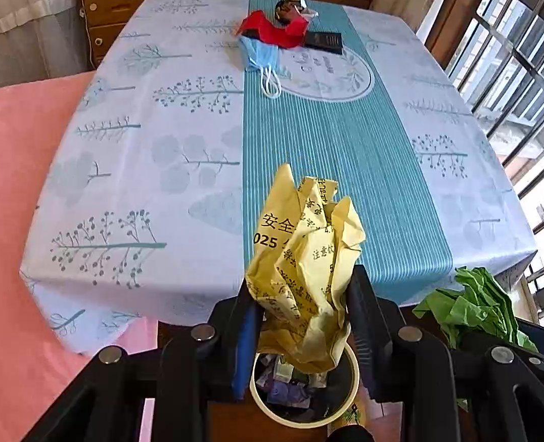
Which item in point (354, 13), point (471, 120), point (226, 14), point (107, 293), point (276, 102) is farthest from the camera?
point (354, 13)

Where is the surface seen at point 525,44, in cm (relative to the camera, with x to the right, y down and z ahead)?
(72.9, -50.5, 56.8)

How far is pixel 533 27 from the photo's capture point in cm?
51.8

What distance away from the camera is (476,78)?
2.687ft

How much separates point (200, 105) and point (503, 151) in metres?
0.913

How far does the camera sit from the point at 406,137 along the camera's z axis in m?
0.398

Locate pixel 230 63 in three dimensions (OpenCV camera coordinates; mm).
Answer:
(-68, -240, 434)

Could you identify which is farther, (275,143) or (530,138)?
(530,138)

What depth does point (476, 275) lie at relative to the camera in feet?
0.485

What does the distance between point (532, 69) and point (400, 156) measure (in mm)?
666

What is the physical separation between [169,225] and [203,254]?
0.046 meters

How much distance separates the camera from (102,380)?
0.062 meters

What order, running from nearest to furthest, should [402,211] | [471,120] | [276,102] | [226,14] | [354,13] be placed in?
[402,211], [276,102], [471,120], [226,14], [354,13]

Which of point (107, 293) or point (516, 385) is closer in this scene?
point (516, 385)

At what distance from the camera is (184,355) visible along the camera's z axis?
73 millimetres

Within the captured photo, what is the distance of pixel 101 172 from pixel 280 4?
43.2cm

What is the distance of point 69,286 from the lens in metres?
0.262

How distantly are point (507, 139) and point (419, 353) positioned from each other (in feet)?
3.292

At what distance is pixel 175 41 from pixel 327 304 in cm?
52.2

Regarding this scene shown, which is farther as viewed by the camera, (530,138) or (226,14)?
(530,138)

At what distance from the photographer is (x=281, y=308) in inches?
3.87

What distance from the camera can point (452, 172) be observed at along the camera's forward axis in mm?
378

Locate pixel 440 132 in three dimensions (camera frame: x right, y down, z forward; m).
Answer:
(0.260, -0.135, 0.417)
